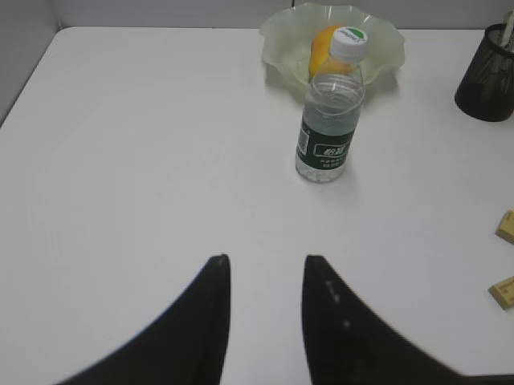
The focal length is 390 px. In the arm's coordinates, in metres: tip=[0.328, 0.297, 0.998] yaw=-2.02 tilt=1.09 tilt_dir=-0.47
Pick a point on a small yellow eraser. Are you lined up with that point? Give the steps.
Small yellow eraser: at (506, 228)
Where the gripper would land if it went straight down: below the picture
Offset right in the picture ≈ 0.260 m
Offset up in the picture ≈ 0.180 m
Picture right, in the arm's axes = (cos(yaw), sin(yaw)) = (cos(-2.02), sin(-2.02)) = (-0.434, -0.901)
Picture up, in the arm's axes = (-sin(yaw), cos(yaw)) = (0.901, -0.434)
Move = offset right × picture right + offset up × picture up = 0.260 × (-0.434, -0.901) + 0.180 × (0.901, -0.434) = (0.049, -0.312) m
Target = tip + move = (0.328, 0.297) + (0.049, -0.312) = (0.377, -0.015) m
Distance to move = √(0.049² + (-0.312)²) = 0.316 m
Lined up (within 0.02 m)? 0.316 ≥ 0.02, so no
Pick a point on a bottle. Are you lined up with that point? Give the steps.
Bottle: at (334, 98)
Where the gripper would land if it went straight down: below the picture
Offset right in the picture ≈ 0.072 m
Offset up in the picture ≈ 0.250 m
Picture right, in the arm's axes = (cos(yaw), sin(yaw)) = (cos(-2.02), sin(-2.02)) = (-0.434, -0.901)
Picture up, in the arm's axes = (-sin(yaw), cos(yaw)) = (0.901, -0.434)
Move = offset right × picture right + offset up × picture up = 0.072 × (-0.434, -0.901) + 0.250 × (0.901, -0.434) = (0.194, -0.173) m
Target = tip + move = (0.328, 0.297) + (0.194, -0.173) = (0.522, 0.124) m
Distance to move = √(0.194² + (-0.173)²) = 0.260 m
Lined up (within 0.02 m)? 0.260 ≥ 0.02, so no
